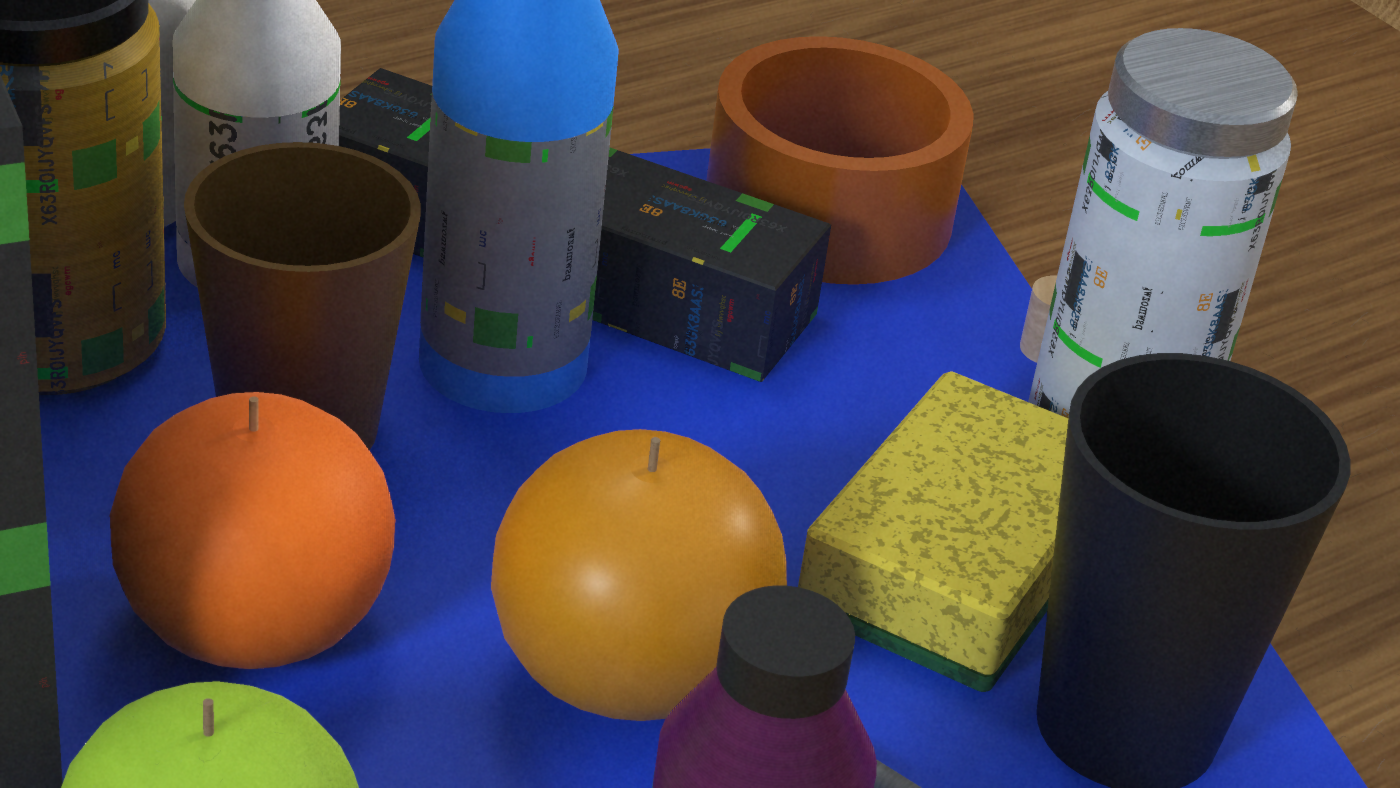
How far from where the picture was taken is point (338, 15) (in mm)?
1034

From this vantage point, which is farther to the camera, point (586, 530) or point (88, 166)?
point (88, 166)

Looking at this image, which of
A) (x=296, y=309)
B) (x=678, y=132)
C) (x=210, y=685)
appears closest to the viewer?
(x=210, y=685)

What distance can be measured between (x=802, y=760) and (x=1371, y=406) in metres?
0.387

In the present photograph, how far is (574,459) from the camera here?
2.329 ft

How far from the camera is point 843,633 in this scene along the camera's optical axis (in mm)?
579

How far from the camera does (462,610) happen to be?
762 millimetres

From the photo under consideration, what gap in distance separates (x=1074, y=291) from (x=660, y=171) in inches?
6.37

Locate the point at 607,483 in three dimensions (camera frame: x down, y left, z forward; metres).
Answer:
(0.024, 0.025, 0.697)

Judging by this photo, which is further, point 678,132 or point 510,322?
point 678,132

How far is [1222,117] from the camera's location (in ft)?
2.477

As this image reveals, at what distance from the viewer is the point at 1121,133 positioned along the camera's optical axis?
30.49 inches

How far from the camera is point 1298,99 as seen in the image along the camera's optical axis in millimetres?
1063

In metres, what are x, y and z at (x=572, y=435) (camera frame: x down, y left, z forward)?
(0.013, 0.041, 0.834)

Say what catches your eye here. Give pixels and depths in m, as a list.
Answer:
- cup [296, 308]: 0.753 m

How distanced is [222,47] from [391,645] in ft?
0.679

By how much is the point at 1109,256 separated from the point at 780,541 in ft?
0.496

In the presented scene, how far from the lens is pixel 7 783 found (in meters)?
0.662
